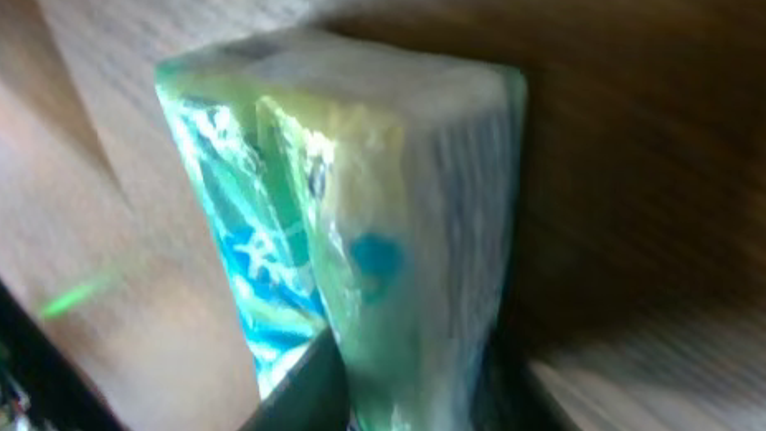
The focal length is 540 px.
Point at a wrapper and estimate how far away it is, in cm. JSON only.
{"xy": [345, 136], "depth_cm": 6.2}
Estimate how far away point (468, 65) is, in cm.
7.3
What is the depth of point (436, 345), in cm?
7.3
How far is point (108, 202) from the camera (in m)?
0.191
